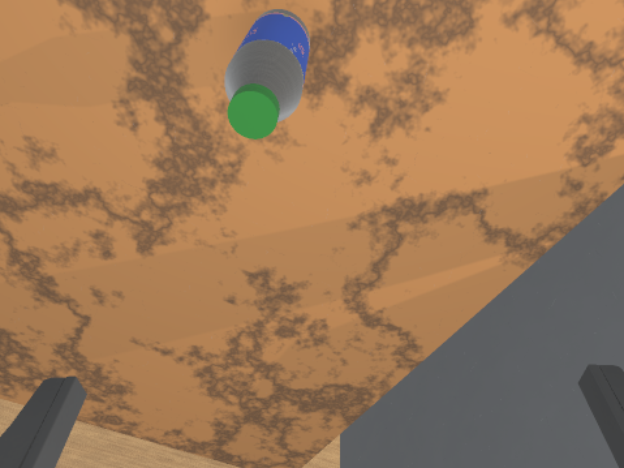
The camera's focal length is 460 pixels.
- the point at x=54, y=95 depth estimate (inches): 18
- the bottle at pixel x=267, y=73 depth estimate (inches): 12
- the point at x=224, y=309 depth estimate (inches): 24
